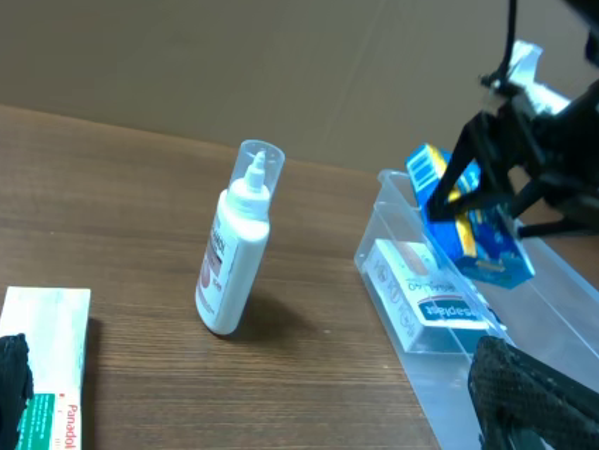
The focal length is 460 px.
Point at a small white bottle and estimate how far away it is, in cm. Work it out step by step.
Location: (241, 229)
Edge pixels: (212, 230), (265, 244)
Size in the image = sqrt((265 - 212)^2 + (244 - 230)^2) = 55 px
Real size: about 3.7 cm
Depth = focal length * real size / size in the image = 460 * 3.7 / 55 = 30.9 cm
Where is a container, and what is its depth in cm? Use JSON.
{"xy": [567, 327], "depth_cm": 35.4}
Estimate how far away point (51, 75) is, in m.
0.54
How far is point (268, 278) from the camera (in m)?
0.41
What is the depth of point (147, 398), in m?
0.27
